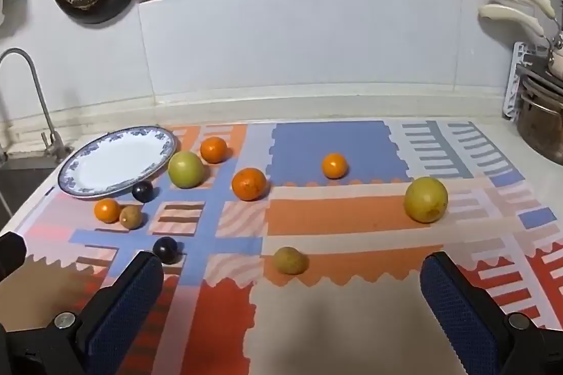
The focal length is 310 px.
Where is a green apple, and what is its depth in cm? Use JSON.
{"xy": [186, 169], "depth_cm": 38.2}
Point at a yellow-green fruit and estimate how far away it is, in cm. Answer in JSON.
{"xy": [427, 195], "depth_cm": 30.2}
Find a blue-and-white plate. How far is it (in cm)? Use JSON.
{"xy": [122, 158], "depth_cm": 47.4}
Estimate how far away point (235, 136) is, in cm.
51.4
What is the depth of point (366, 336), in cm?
21.5
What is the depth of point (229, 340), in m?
0.217
